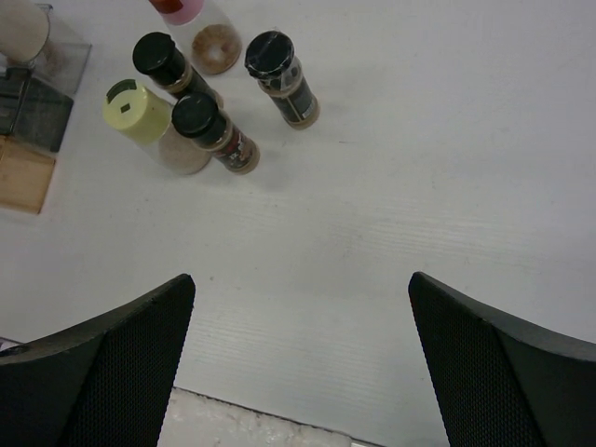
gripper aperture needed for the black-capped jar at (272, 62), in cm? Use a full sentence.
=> A gripper closing on the black-capped jar at (272, 62) needs an opening of about 3.5 cm.
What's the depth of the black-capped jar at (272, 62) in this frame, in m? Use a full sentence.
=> The camera sees the black-capped jar at (272, 62) at a depth of 0.283 m.
